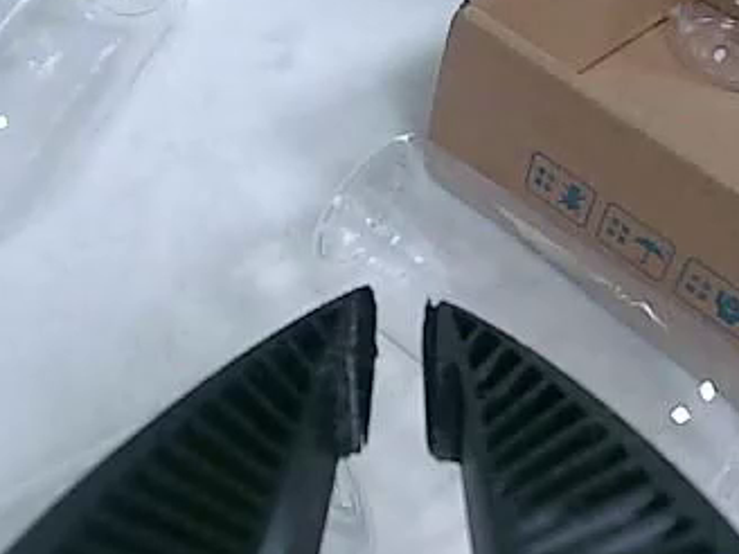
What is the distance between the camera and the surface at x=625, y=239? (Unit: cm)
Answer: It's roughly 23.1 cm from the lens.
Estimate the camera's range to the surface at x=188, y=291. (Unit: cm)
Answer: That's 24.2 cm.
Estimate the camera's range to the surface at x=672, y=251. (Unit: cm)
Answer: I'd estimate 22.2 cm.
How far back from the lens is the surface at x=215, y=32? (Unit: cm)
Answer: The camera is 30.6 cm from the surface at x=215, y=32.
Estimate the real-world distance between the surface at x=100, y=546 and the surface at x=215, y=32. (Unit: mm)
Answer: roughly 236 mm
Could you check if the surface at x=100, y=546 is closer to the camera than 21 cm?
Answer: Yes
